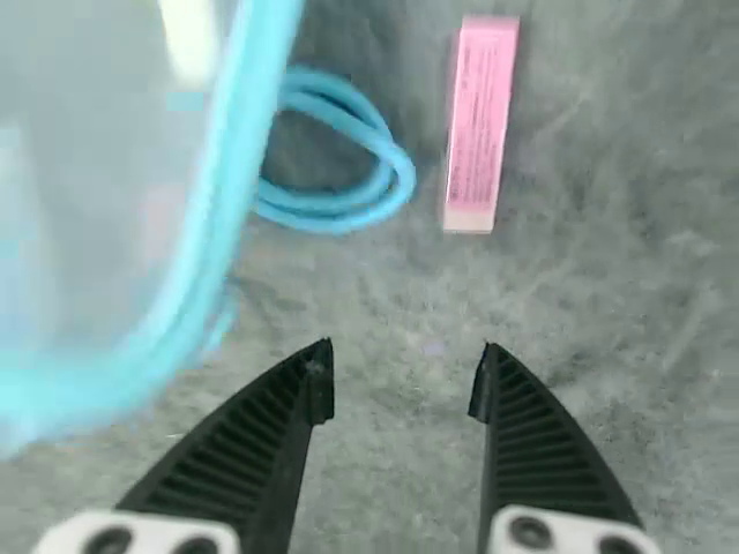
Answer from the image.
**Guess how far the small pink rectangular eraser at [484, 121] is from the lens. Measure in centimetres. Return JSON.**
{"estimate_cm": 15.2}

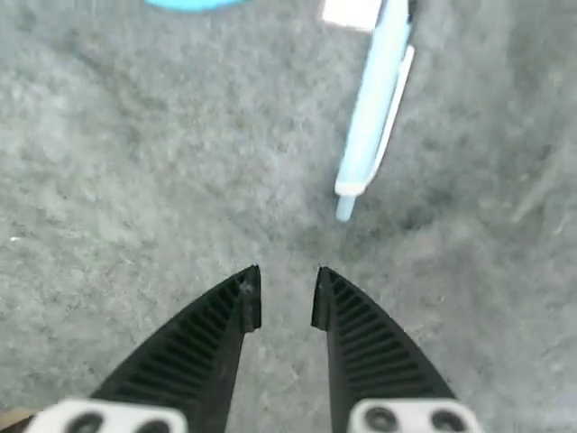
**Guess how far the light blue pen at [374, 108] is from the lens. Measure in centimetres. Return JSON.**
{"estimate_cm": 13.8}

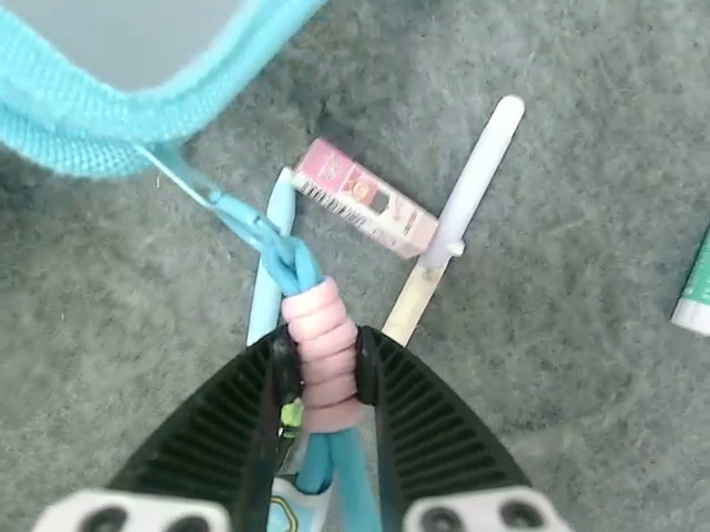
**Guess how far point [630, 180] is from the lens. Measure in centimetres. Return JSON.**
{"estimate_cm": 22.3}

